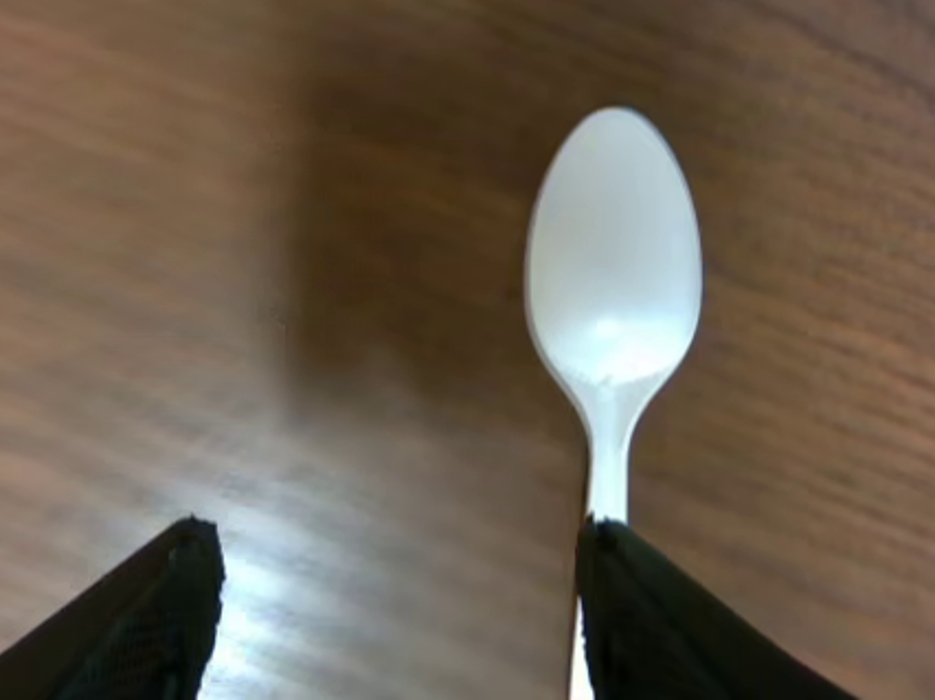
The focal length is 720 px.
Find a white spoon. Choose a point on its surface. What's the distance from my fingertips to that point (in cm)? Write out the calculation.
Where the fingertips would meet: at (383, 558), depth ≈ 9.5 cm
White spoon: at (613, 235), depth ≈ 15.1 cm
Ahead = object depth − fingertip depth = 15.1 − 9.5 = 5.6 cm
Right of the fingertips ≈ 4.8 cm
Down from the fingertips ≈ -4.9 cm
Total distance = √(ahead² + right² + down²) = √(5.6² + 4.8² + (-4.9)²) = 8.9 cm
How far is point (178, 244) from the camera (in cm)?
15.4
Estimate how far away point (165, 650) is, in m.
0.08
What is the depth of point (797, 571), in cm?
16.1
